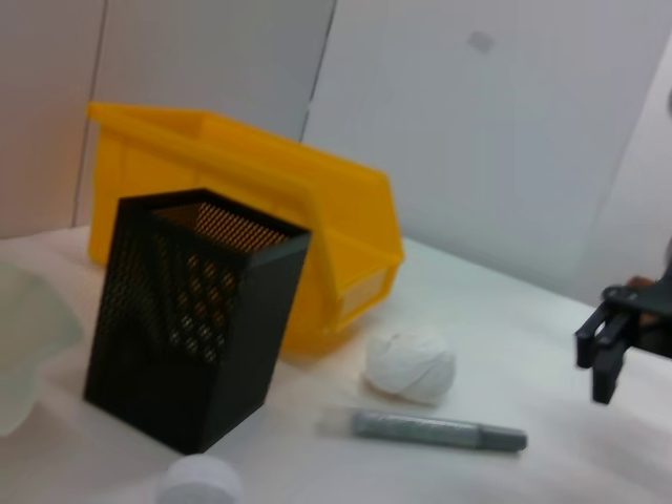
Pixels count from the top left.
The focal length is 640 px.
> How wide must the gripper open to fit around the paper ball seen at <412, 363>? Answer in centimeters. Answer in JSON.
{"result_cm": 6}
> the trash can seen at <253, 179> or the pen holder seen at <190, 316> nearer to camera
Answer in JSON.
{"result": "pen holder"}
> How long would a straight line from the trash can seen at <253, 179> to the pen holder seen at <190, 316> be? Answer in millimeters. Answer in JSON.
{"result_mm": 143}
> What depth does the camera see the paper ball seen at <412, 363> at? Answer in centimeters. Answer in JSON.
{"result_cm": 40}
